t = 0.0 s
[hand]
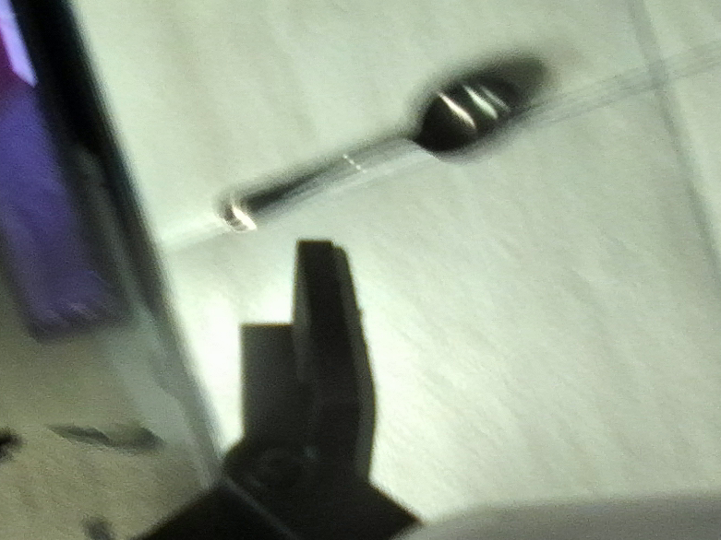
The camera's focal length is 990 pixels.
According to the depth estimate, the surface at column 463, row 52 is 526 mm from the camera.
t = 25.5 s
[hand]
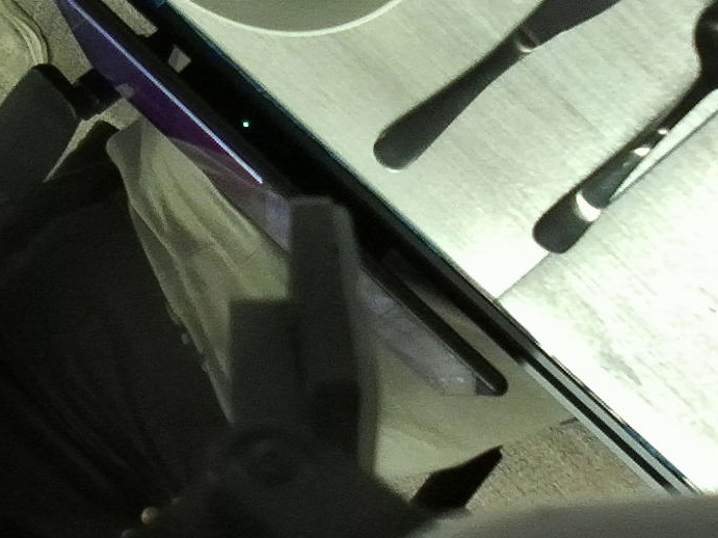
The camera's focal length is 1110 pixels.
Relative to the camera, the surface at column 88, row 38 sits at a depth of 670 mm.
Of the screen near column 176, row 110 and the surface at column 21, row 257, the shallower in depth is the screen near column 176, row 110.
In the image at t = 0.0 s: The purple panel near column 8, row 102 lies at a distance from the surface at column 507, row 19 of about 349 mm.
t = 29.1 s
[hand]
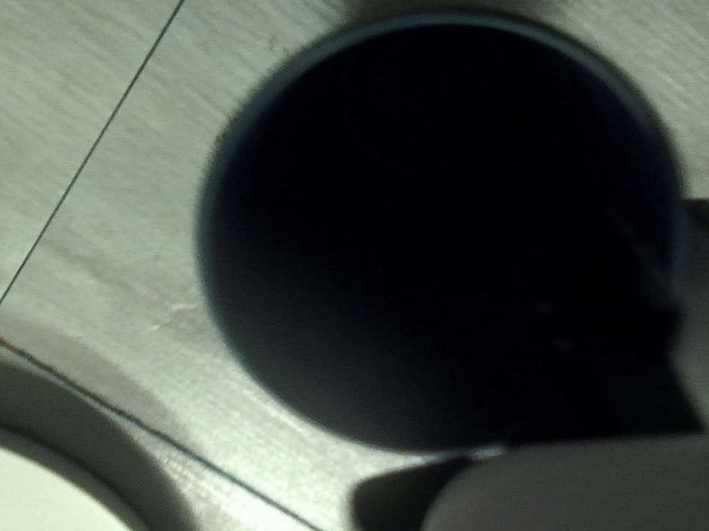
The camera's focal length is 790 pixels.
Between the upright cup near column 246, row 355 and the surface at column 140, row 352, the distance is 184 mm.
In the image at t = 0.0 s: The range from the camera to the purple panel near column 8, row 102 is 665 mm.
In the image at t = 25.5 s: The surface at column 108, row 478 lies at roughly 1161 mm from the camera.
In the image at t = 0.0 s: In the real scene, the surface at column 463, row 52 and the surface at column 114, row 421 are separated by 637 mm, point to point.
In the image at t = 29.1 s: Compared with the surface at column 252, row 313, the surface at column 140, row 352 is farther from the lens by 162 mm.
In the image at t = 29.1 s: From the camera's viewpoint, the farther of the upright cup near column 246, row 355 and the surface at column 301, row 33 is the surface at column 301, row 33.
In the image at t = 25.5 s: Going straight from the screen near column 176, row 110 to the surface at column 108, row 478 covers 625 mm.
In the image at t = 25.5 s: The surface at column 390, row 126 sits 570 mm from the camera.
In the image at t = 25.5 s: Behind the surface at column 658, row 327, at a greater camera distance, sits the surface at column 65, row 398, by 596 mm.
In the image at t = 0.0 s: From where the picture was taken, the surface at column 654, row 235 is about 512 mm away.
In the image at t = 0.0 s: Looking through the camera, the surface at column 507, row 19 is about 514 mm away.
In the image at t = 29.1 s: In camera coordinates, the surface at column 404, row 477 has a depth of 111 mm.
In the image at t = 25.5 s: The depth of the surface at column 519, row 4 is 492 mm.
